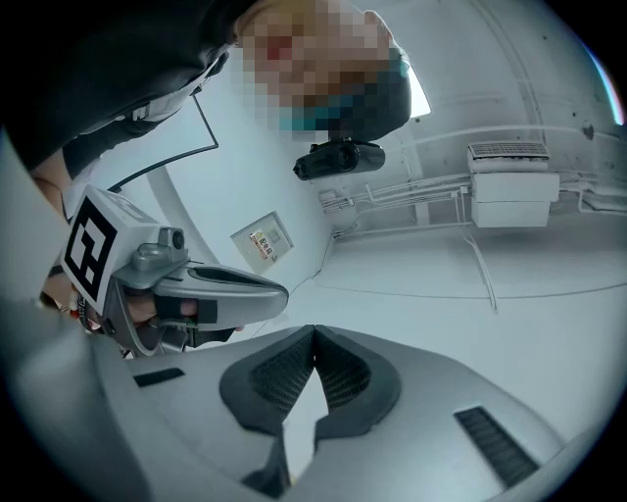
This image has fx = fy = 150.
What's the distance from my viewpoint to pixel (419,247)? From the lens, pixel (419,247) is about 142 centimeters away.
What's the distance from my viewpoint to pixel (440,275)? The image puts pixel (440,275) at a depth of 102 centimeters.
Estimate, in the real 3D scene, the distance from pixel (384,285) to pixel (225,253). Measured in 3D, the distance from pixel (384,285) to pixel (225,253) is 141 centimeters.
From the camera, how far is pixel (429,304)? The camera is separated from pixel (429,304) by 88 centimeters.
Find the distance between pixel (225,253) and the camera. The camera is separated from pixel (225,253) by 113 centimeters.
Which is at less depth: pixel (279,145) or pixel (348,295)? Depth-wise, of pixel (279,145) and pixel (348,295), the nearer is pixel (348,295).
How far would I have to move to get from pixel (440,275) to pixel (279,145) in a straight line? Pixel (440,275) and pixel (279,145) sit about 220 centimeters from each other.
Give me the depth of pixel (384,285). Judging by eye, pixel (384,285) is 125 centimeters from the camera.
